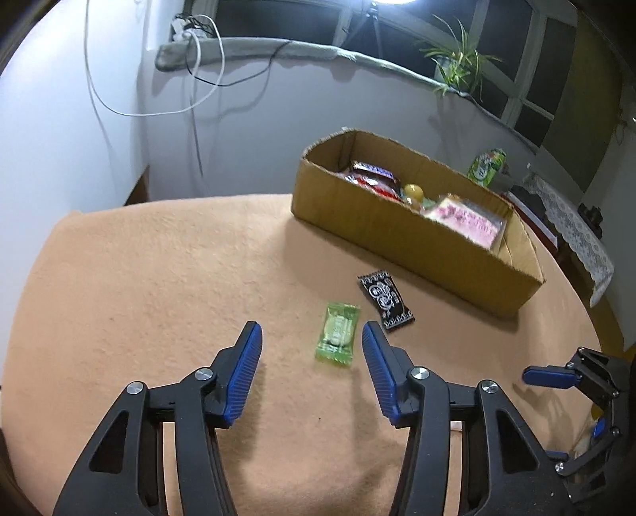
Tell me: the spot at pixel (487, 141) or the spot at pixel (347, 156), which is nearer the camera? Going with the spot at pixel (347, 156).
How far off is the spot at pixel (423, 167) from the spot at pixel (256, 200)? I get 8.8 in.
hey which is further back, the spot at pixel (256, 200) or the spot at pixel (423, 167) The spot at pixel (423, 167), I'd say.
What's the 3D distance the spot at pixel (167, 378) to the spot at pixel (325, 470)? Straight line: 4.2 in.
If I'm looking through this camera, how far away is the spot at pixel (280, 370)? About 5.4 in from the camera.
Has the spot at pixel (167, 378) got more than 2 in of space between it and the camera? yep
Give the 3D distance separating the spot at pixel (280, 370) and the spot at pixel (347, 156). Somewhere around 11.2 in.
